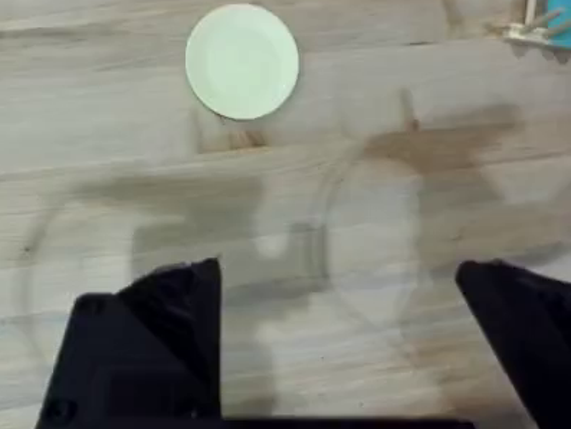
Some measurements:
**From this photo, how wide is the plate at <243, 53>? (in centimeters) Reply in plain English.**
A gripper closing on the plate at <243, 53> needs an opening of about 11.4 centimeters.

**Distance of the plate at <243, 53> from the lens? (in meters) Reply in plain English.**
The z-distance from the camera to the plate at <243, 53> is 0.530 meters.

